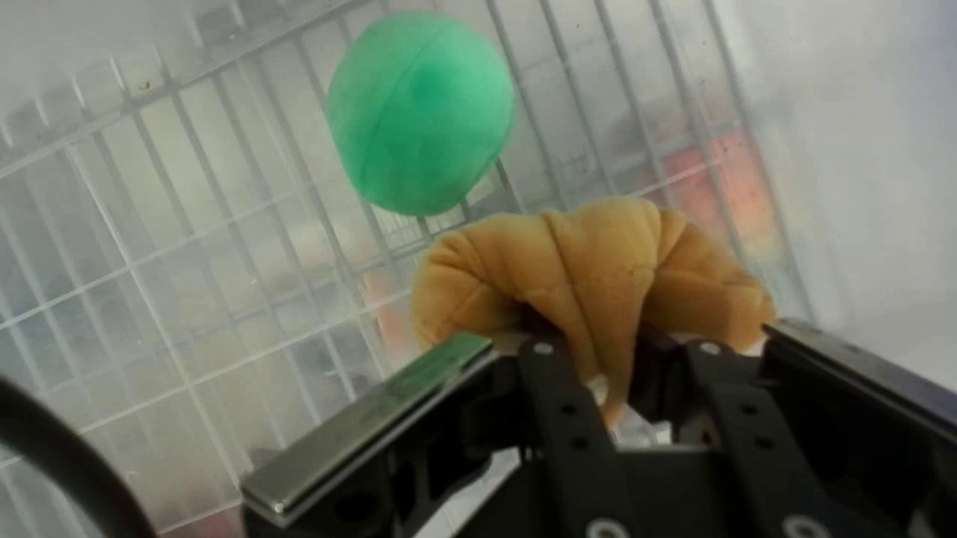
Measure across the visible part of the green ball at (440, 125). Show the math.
Physical span ≈ 6.6 cm
Endpoints: (335, 71), (499, 156)
Span in the image = √((499 - 335)² + (156 - 71)²) = 185 px
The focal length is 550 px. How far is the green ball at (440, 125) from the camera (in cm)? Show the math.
Distance = focal length × physical span / span in the image = 550 × 6.6 / 185 = 19.6 cm
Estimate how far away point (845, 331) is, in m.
0.24
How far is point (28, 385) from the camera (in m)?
0.27
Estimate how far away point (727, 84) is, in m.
0.23
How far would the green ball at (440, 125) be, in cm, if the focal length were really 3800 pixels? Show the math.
Distance = focal length × physical span / span in the image = 3800 × 6.6 / 185 = 135.6 cm
